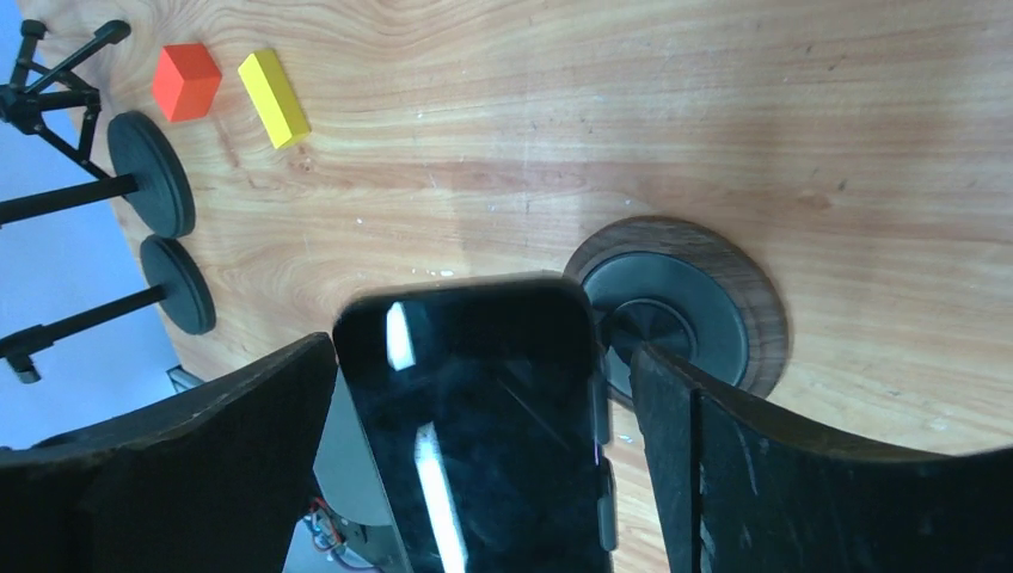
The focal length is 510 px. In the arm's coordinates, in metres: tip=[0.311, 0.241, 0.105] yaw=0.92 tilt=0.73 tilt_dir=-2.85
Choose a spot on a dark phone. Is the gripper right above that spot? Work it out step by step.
Dark phone: at (470, 357)
Spot straight below the gripper: (481, 345)
Offset right in the picture ≈ 0.009 m (measured in the arm's xy plane; from this camera angle, the point appears left of the landing spot)
Offset up in the picture ≈ 0.008 m (measured in the arm's xy plane; from this camera angle, the point appears below the landing spot)
Picture right, in the arm's axes = (cos(yaw), sin(yaw)) = (cos(0.92), sin(0.92)) = (0.606, 0.796)
Picture up, in the arm's axes = (-sin(yaw), cos(yaw)) = (-0.796, 0.606)
Move = offset right × picture right + offset up × picture up = 0.009 × (0.606, 0.796) + 0.008 × (-0.796, 0.606) = (-0.001, 0.012) m
Target = tip + move = (0.311, 0.241) + (-0.001, 0.012) = (0.310, 0.253) m
Length of the move = √((-0.001)² + 0.012²) = 0.012 m
Lined up (within 0.02 m)? 0.012 < 0.02, so yes
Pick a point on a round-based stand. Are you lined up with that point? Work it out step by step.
Round-based stand: at (142, 154)
Spot straight below the gripper: (481, 345)
Offset right in the picture ≈ -0.409 m
Offset up in the picture ≈ -0.007 m (measured in the arm's xy plane; from this camera angle, the point appears above the landing spot)
Picture right, in the arm's axes = (cos(yaw), sin(yaw)) = (cos(0.92), sin(0.92)) = (0.606, 0.796)
Picture up, in the arm's axes = (-sin(yaw), cos(yaw)) = (-0.796, 0.606)
Move = offset right × picture right + offset up × picture up = -0.409 × (0.606, 0.796) + (-0.007) × (-0.796, 0.606) = (-0.242, -0.330) m
Target = tip + move = (0.311, 0.241) + (-0.242, -0.330) = (0.069, -0.089) m
Length of the move = √((-0.242)² + (-0.330)²) = 0.409 m
Lined up (within 0.02 m)? 0.409 ≥ 0.02, so no
